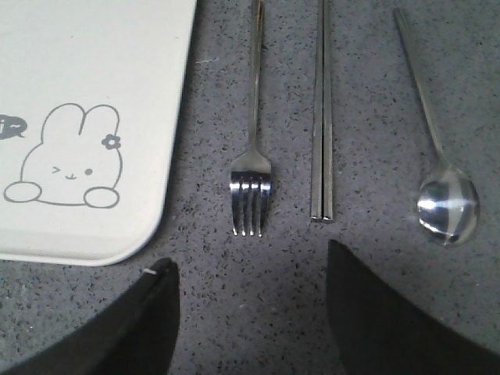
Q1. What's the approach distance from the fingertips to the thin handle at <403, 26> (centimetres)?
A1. 21.5 centimetres

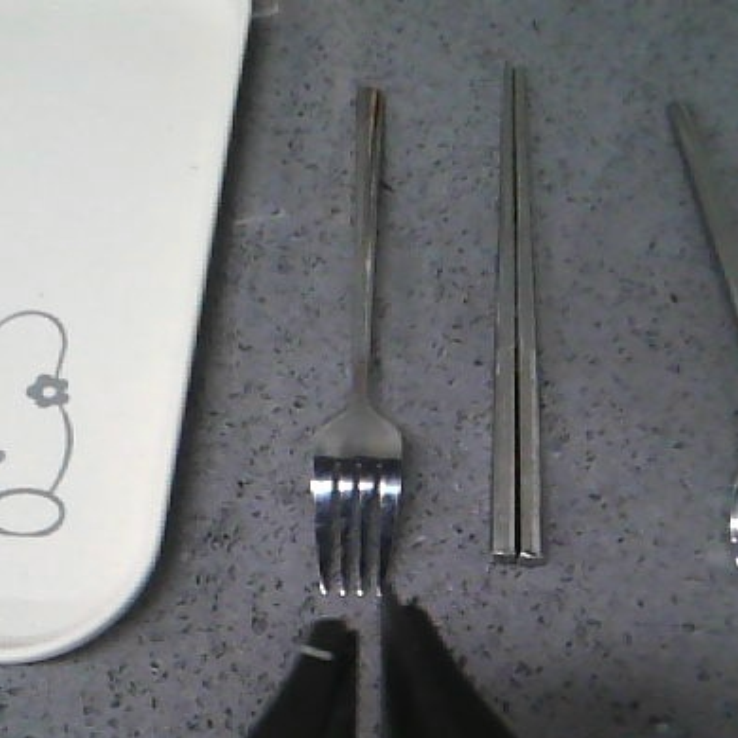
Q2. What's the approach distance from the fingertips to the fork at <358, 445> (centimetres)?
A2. 13.7 centimetres

